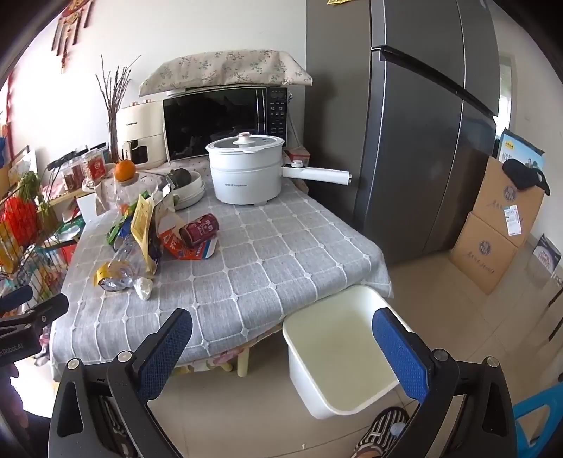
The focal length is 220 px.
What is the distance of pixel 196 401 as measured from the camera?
449mm

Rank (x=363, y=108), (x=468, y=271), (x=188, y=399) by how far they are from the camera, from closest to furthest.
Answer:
(x=188, y=399) < (x=363, y=108) < (x=468, y=271)

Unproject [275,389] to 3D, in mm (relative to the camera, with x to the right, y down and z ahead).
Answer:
(-20, 381, 499)

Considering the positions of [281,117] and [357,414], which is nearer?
[357,414]

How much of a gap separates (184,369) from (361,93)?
0.840 meters

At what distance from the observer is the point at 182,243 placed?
0.473 meters

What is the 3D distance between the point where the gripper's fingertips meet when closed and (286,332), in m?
0.261

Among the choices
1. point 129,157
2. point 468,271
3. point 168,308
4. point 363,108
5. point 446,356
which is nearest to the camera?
point 446,356

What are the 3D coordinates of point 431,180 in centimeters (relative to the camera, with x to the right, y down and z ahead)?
(54.8, -24.8, 63.3)

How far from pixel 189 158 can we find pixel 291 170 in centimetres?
39.7

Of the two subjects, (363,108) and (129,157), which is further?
(129,157)

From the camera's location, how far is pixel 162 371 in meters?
0.071

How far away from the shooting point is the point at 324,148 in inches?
32.65

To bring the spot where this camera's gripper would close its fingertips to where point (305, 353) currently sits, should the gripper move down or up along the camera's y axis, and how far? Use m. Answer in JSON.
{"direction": "down", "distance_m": 0.153}

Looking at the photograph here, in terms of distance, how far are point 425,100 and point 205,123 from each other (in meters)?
0.736

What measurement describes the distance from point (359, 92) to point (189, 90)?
0.557 m

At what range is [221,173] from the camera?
566 millimetres

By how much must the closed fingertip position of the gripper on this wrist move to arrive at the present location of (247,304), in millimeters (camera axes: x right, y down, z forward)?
(-61, 58, 223)

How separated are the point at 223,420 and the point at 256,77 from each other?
1032 mm

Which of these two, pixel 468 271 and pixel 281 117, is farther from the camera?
pixel 468 271

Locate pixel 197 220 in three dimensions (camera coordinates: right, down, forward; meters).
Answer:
(-0.198, -0.063, 0.473)

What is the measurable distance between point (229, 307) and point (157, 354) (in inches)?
11.25

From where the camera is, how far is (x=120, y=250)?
339mm

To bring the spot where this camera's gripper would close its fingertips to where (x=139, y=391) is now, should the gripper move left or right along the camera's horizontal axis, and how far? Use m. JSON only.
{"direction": "left", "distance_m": 0.053}

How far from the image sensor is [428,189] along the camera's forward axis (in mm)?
653

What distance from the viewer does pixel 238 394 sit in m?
0.481

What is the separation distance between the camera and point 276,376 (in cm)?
53.0
